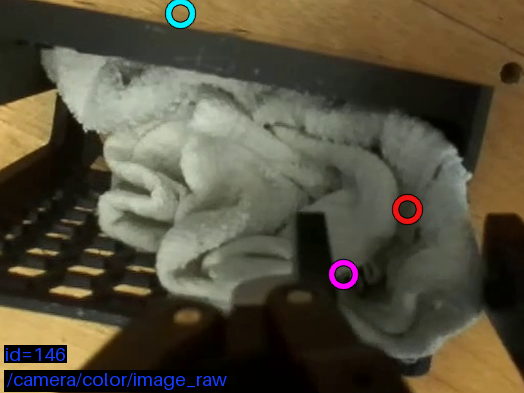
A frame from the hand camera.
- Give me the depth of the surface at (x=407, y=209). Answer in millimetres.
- It's 183 mm away.
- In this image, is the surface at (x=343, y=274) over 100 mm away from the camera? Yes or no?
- Yes
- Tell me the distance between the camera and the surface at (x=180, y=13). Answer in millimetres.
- 308 mm or so.
